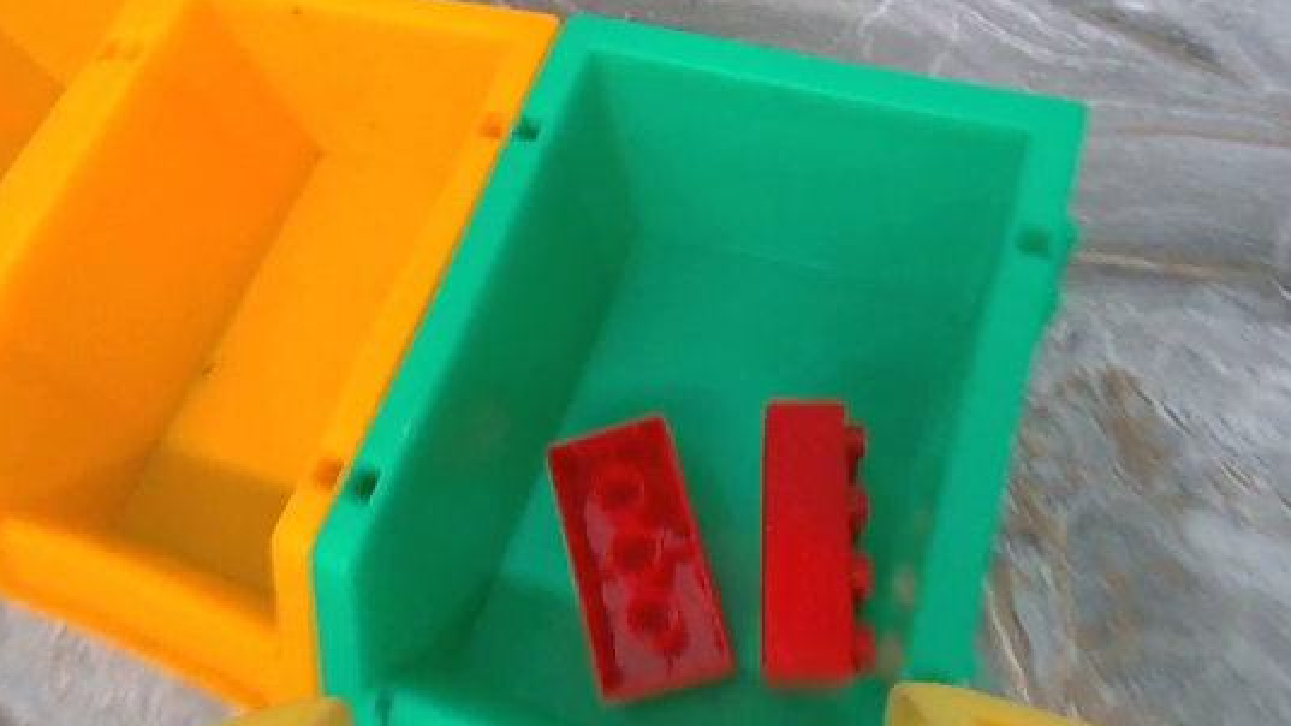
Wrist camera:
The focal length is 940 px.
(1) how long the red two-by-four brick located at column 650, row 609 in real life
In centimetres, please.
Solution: 6.4 cm
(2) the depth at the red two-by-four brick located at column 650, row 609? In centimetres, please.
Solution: 22.3 cm
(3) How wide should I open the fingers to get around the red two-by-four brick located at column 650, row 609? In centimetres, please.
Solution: 3.1 cm
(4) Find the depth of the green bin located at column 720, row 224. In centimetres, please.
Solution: 26.1 cm
